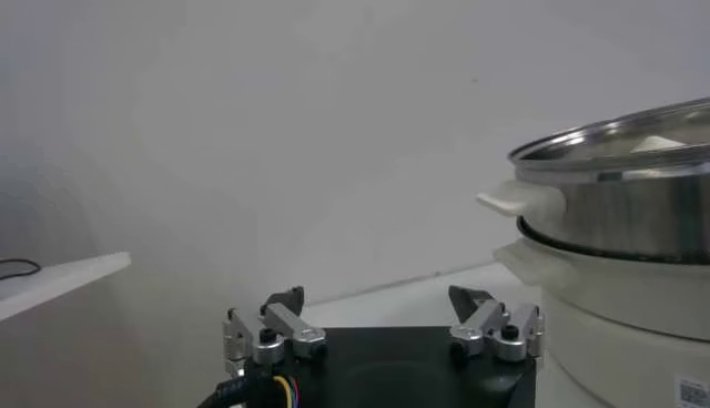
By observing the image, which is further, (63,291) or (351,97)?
(351,97)

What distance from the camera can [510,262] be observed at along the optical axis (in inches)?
13.07

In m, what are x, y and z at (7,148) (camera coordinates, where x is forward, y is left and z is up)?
(0.649, 0.631, 0.107)

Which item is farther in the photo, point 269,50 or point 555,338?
point 269,50

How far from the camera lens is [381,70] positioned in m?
0.609

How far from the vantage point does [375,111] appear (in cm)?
62.2

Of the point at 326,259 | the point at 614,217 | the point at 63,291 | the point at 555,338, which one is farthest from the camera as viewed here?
the point at 326,259

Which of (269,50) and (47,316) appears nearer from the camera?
(269,50)

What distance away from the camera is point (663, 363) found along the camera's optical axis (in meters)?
0.250

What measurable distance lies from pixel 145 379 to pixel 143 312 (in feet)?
0.503

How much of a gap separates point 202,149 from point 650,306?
2.106ft

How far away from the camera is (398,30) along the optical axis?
1.956 feet

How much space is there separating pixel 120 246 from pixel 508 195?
69.4 cm

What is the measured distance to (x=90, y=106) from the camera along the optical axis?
24.86 inches

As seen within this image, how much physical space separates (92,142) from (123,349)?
413 millimetres

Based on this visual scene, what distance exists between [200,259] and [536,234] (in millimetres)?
588

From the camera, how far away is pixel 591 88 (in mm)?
605

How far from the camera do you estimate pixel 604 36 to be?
1.933 feet

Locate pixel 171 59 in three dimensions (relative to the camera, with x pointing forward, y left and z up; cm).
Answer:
(61.2, 31.7, 25.1)

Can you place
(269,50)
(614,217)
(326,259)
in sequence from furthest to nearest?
(326,259) > (269,50) > (614,217)

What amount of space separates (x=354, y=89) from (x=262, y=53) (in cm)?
16.5

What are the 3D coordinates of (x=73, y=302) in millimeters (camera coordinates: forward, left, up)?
(709, 561, -186)

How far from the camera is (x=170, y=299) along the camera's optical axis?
2.311 feet
